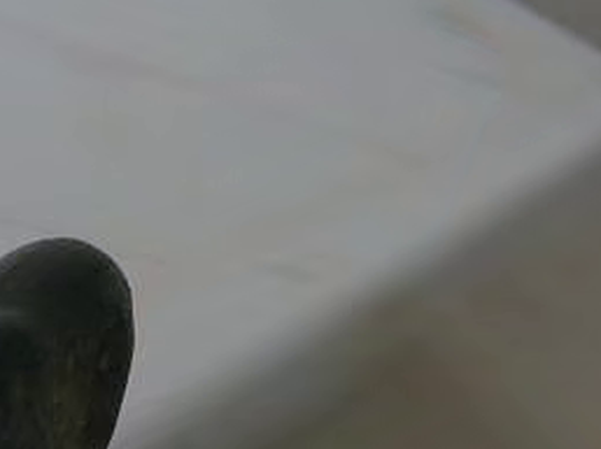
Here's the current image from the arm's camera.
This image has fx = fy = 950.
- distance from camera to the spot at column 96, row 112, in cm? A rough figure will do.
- Approx. 31 centimeters.
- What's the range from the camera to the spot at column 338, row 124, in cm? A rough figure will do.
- Approx. 36 centimeters.
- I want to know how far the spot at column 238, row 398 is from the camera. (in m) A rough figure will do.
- Approx. 0.23 meters.
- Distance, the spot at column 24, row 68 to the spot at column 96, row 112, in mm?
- Approx. 29 millimeters.
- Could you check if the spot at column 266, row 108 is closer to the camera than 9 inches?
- No.
